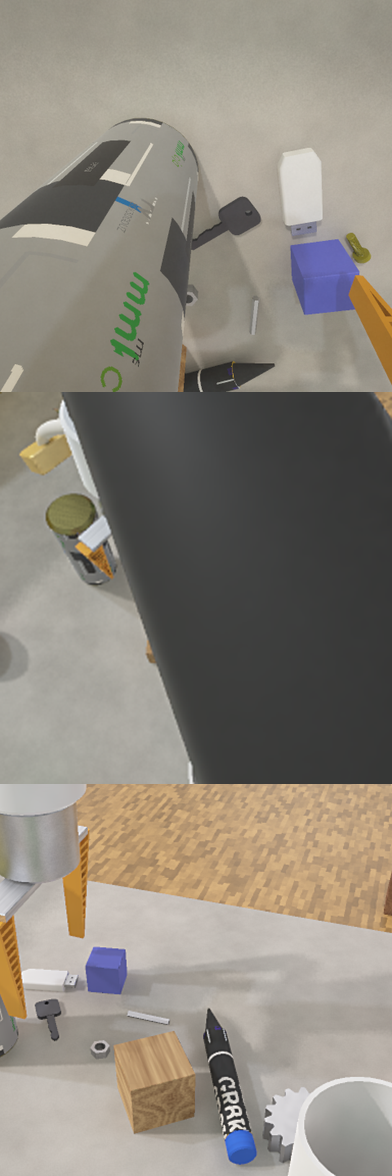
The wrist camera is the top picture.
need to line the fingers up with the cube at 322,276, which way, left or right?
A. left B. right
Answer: B
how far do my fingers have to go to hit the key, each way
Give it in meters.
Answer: Left: 0.00 metres, up: 0.01 metres, forward: 0.04 metres.
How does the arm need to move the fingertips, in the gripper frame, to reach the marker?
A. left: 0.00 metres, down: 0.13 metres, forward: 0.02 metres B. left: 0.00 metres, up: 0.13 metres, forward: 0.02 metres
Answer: A
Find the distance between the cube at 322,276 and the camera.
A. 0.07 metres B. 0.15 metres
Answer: B
